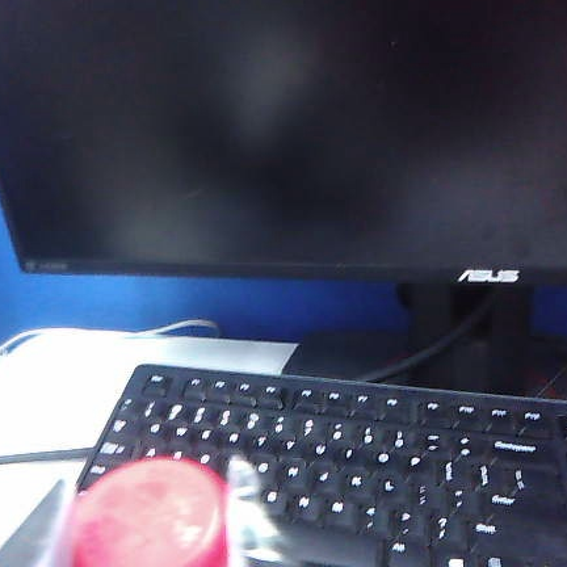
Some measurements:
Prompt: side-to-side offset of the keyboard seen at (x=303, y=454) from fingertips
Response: Right 2.7 in

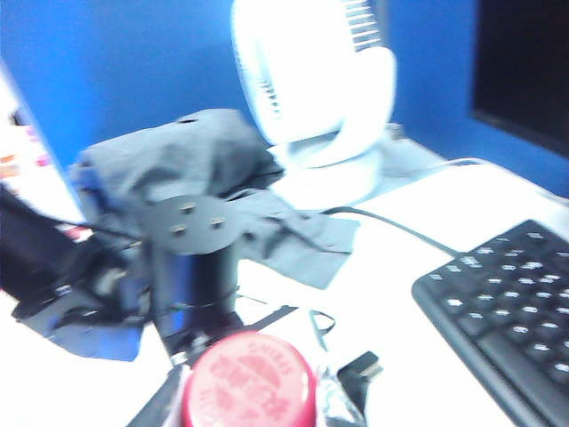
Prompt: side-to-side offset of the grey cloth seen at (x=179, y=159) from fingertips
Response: Left 5.1 in

